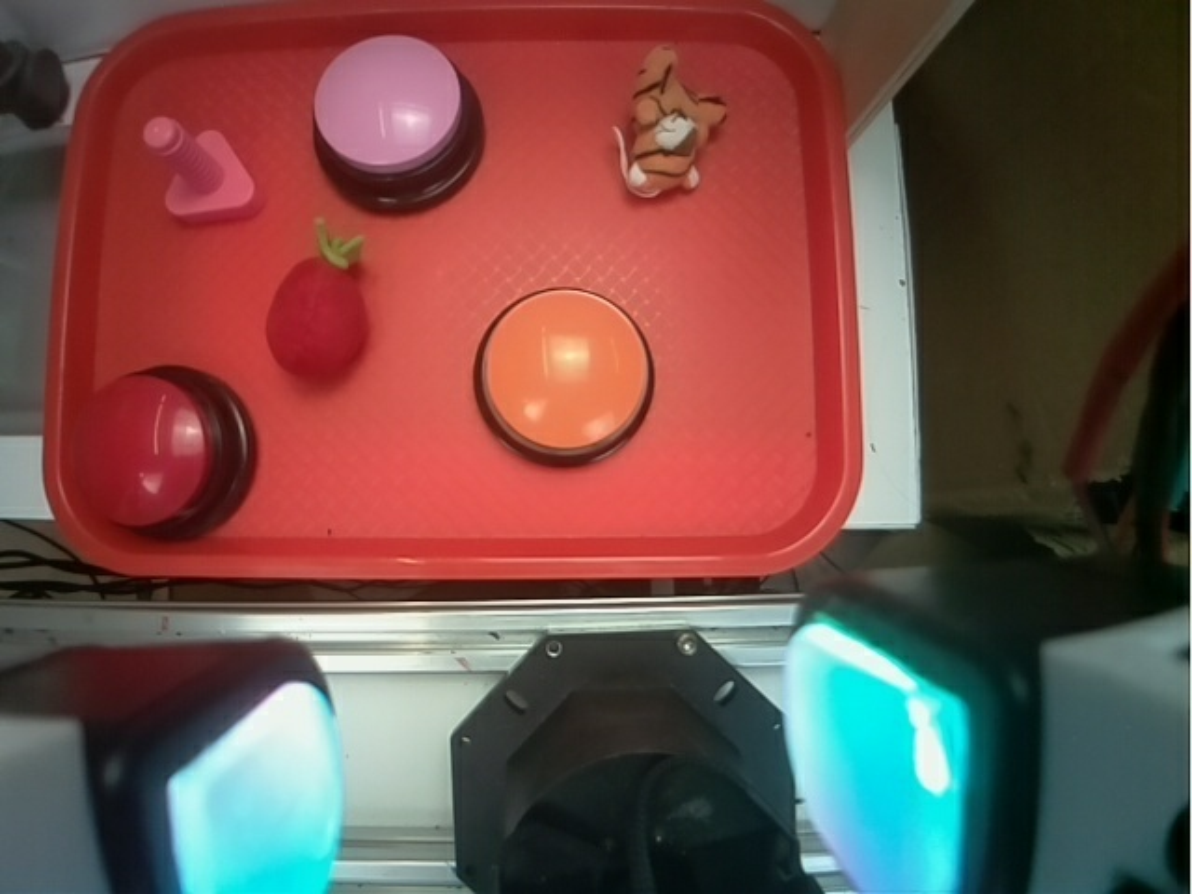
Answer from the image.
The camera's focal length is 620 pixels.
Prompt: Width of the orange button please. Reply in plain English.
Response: It's about 79 mm across.

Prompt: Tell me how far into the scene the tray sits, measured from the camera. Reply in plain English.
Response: Maybe 319 mm.

